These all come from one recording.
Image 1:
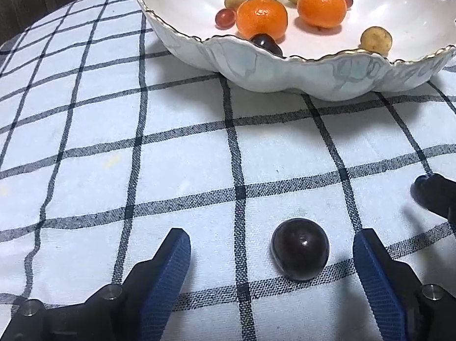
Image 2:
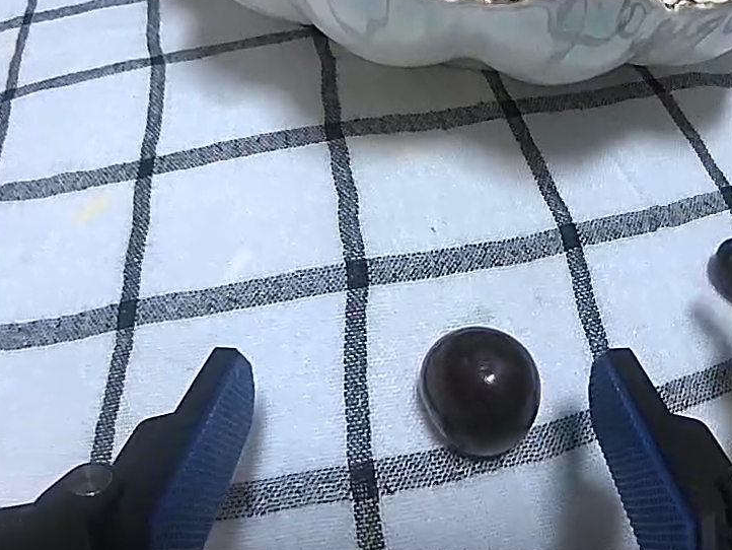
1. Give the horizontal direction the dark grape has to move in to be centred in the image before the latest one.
left
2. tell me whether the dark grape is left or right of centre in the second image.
right
